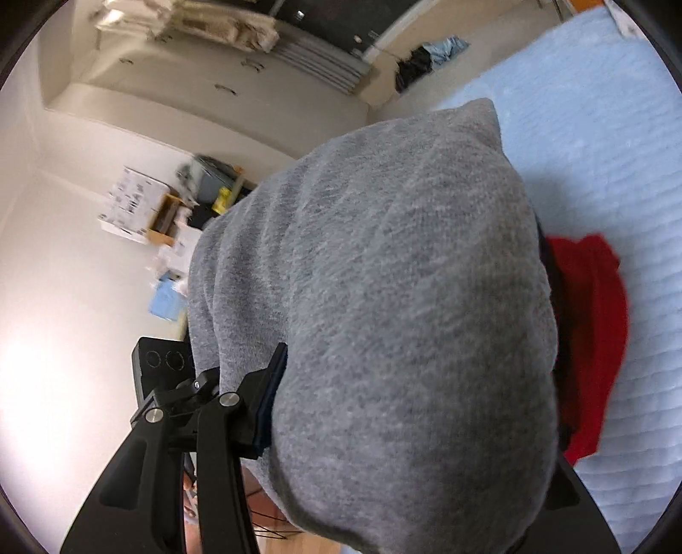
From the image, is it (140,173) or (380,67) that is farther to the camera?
(380,67)

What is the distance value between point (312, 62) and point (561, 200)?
2.267 m

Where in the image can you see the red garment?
[592, 332]

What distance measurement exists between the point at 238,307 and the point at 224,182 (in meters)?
1.146

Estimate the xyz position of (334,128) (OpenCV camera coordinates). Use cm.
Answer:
(-6.7, -117.4, 173.5)

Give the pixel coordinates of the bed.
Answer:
(596, 140)

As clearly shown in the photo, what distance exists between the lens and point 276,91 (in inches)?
57.32

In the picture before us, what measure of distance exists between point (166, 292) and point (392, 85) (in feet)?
7.840

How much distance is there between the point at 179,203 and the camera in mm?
1271

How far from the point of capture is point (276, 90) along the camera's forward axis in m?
1.459

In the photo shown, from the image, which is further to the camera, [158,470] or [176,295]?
[176,295]

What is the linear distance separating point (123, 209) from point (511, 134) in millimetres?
1858

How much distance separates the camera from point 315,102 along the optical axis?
65.62 inches

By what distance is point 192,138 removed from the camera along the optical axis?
1052mm

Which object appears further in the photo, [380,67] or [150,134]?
[380,67]

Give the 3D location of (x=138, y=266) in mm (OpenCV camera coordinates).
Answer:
(-1277, -117, 1284)

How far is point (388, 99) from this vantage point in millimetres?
1971

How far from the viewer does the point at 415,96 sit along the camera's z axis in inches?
64.66

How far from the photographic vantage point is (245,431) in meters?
0.067
